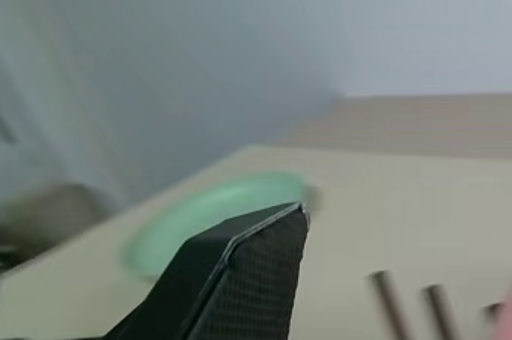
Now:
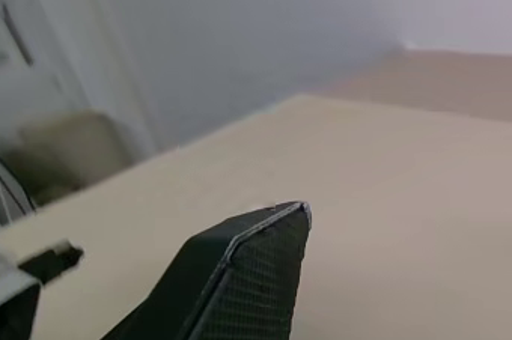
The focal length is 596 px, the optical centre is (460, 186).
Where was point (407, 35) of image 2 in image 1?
[350, 84]
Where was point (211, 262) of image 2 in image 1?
on the gripper
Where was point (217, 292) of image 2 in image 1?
on the gripper
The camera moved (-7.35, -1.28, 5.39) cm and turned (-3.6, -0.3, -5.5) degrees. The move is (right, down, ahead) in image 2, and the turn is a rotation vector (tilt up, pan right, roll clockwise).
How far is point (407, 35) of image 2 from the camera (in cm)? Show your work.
In image 1: (350, 84)
Lens distortion: small
Corrected for the turn = (350, 84) rotated by (3.6, 0.3, 5.5) degrees = (364, 35)
Disparity in x = 364 - 407 = -43 px
Pixels from centre = 364 - 460 = -96 px
Depth = (focal length * move right - pixels from centre * move ahead) / disparity = (596 * (-7.35) - (-96) * 5.39) / (-43) = (-4380.6 - (-517.44)) / (-43) = -3863.16 / (-43) = 89.8 cm
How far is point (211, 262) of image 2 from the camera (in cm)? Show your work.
In image 1: it moves with the camera, so can't triangulate
Depth by eye: about 7.0 cm
